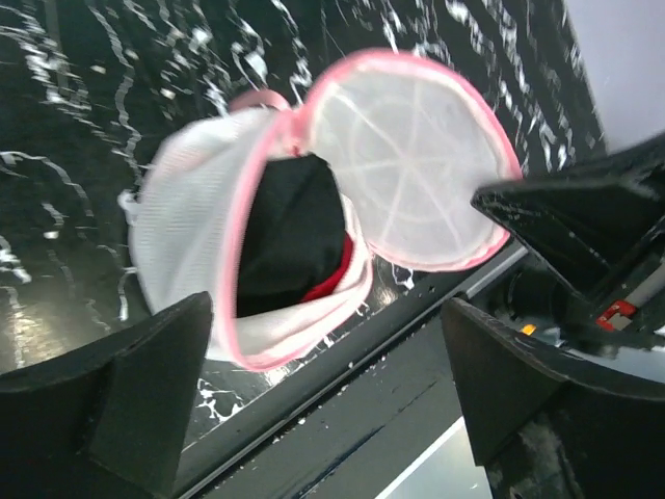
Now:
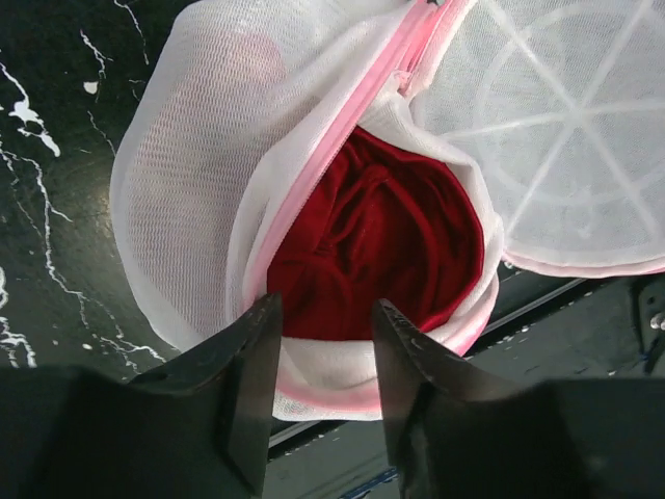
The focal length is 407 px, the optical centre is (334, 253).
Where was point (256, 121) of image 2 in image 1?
[164, 247]
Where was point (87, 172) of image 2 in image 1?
[49, 290]
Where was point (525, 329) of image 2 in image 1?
[383, 358]
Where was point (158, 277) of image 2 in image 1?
hidden
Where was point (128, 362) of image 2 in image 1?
hidden
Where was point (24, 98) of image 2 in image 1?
[4, 247]
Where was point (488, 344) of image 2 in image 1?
[359, 374]
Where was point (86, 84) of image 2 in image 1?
[48, 233]
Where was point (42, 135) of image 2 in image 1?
[16, 270]
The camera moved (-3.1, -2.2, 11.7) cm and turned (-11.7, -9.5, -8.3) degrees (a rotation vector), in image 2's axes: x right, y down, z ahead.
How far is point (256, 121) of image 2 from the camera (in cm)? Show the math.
In image 1: (164, 247)
Lens distortion: small
With the camera's turn undone = (164, 247) rotated by (11.7, 9.5, 8.3) degrees = (244, 146)
Shift in y = 146 - 121 = 25 px
Pixels from centre = 146 - 253 = -107 px
Depth = (focal length · move down - pixels from centre · move ahead) / shift = (407 · (-2.2) - (-107) · 11.7) / 25 = (-895.4 - (-1251.9)) / 25 = 356.5 / 25 = 14.3 cm
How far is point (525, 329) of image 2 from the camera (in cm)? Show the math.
In image 1: (383, 358)
Lens distortion: small
With the camera's turn undone = (383, 358) rotated by (11.7, 9.5, 8.3) degrees = (441, 285)
Shift in x = 441 - 525 = -84 px
Pixels from centre = 441 - 334 = 107 px
Depth = (focal length · move right - pixels from centre · move ahead) / shift = (407 · (-3.1) - 107 · 11.7) / (-84) = (-1261.7 - 1251.9) / (-84) = -2513.6 / (-84) = 29.9 cm
